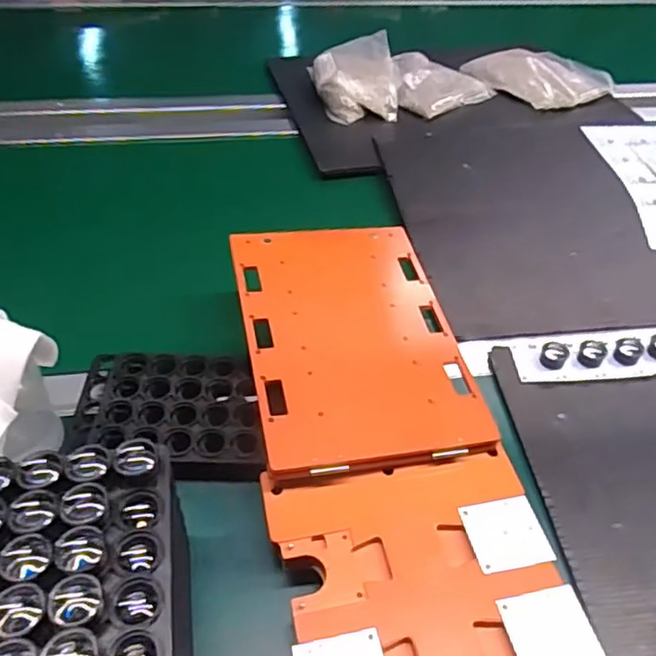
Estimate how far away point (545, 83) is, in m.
0.919
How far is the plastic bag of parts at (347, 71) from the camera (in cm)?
87.7
